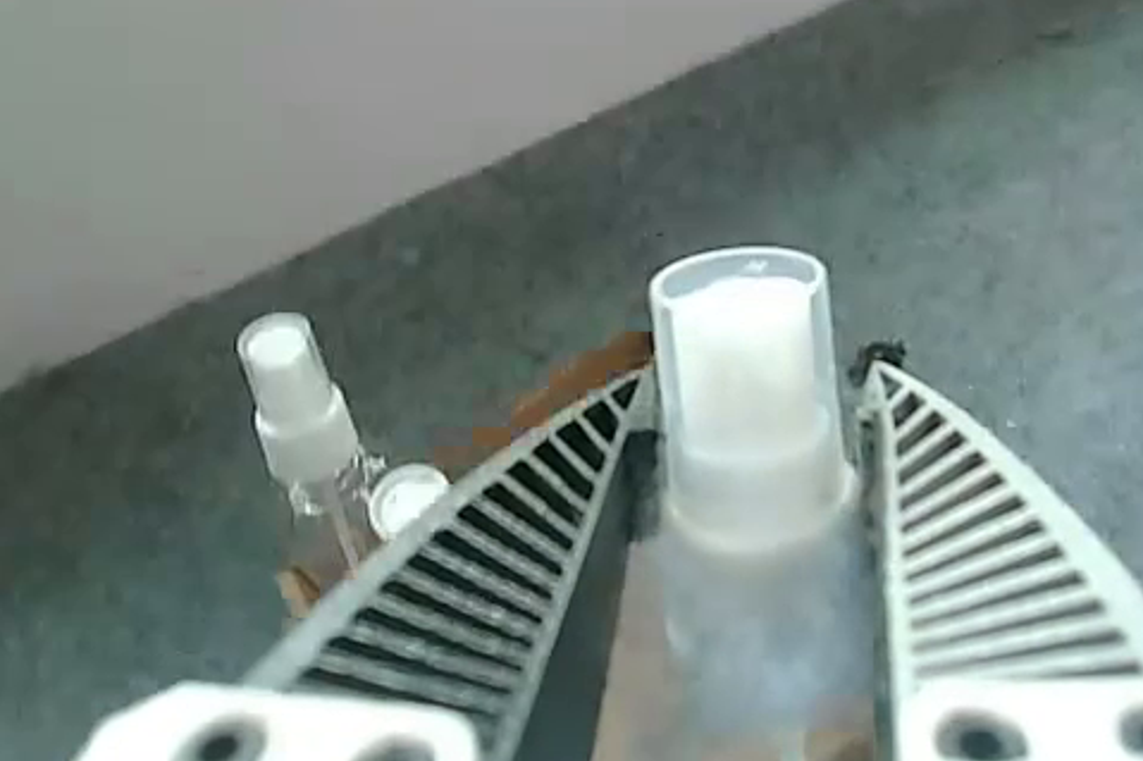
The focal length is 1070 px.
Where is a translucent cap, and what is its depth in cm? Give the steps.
Pixel: (306, 432)
Endpoints: (265, 318), (322, 477)
Size in the image = √((322 − 265)² + (477 − 318)²) = 169 px
True size ≈ 4.5 cm
Distance from the camera = focal length × true size ÷ size in the image = 1070 × 4.5 ÷ 169 = 28.5 cm
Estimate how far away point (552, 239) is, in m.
0.483
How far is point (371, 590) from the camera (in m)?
0.094
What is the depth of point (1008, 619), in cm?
9.0
